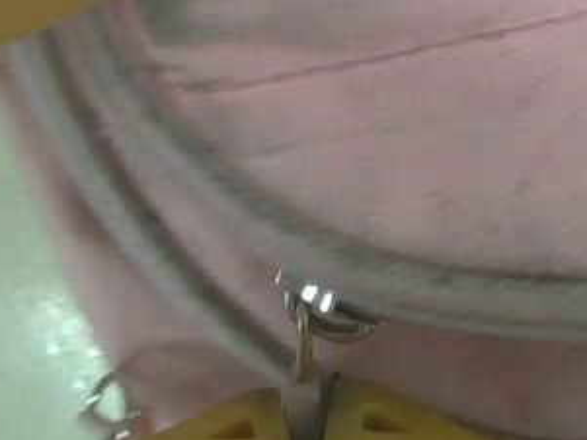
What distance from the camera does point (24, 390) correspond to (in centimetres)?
17.8

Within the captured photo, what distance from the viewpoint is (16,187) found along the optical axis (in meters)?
0.174

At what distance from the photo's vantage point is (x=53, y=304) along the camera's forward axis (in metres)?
0.174

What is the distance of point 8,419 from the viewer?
0.589 feet

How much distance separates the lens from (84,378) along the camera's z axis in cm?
17.3

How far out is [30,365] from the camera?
177 millimetres

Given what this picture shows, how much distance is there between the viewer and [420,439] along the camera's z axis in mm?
79

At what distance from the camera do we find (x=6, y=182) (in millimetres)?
175

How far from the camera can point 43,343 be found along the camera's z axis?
0.575ft
